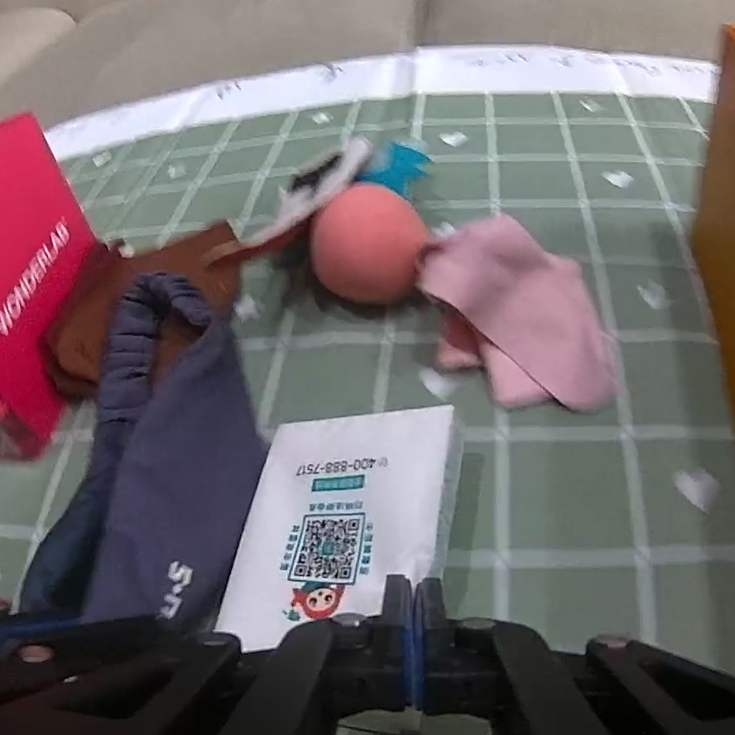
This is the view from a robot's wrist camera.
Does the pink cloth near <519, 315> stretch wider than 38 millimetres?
yes
